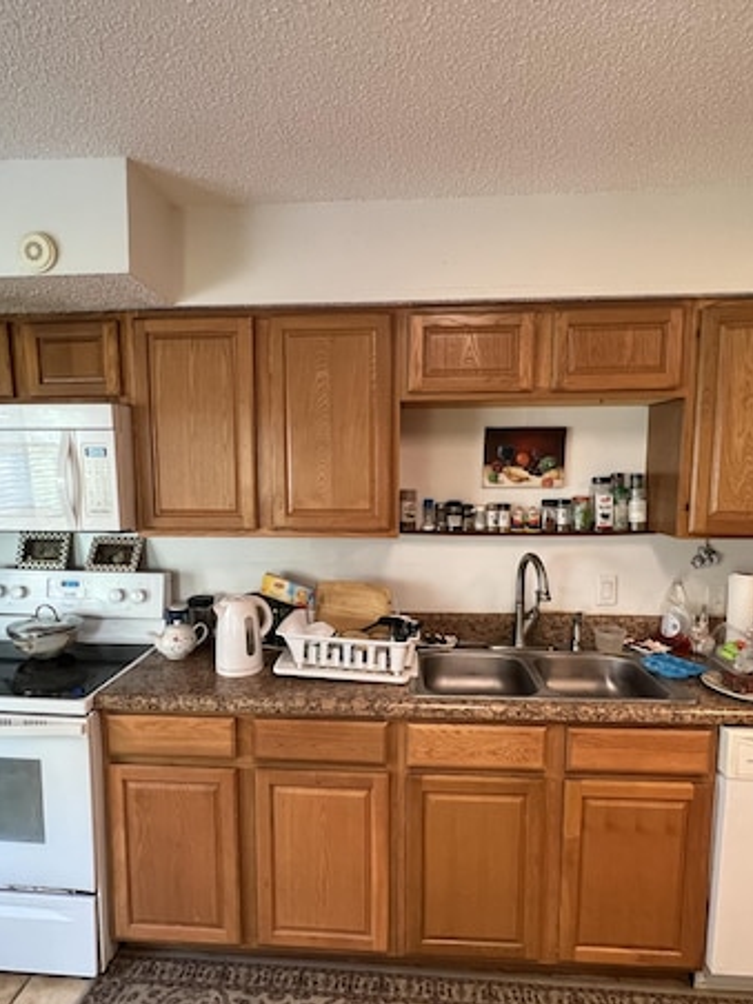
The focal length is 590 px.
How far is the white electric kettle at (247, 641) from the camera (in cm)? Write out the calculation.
Endpoints: (243, 593), (243, 678)
Physical span ≈ 27.6 cm
Apparent span = 678 − 593 = 85 px
Distance = focal length × physical span ÷ apparent span = 590 × 27.6 ÷ 85 = 191.6 cm
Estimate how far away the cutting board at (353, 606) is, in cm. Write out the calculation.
Endpoints: (314, 606), (393, 606)
Physical span ≈ 30.2 cm
Apparent span = 393 − 314 = 79 px
Distance = focal length × physical span ÷ apparent span = 590 × 30.2 ÷ 79 = 225.5 cm
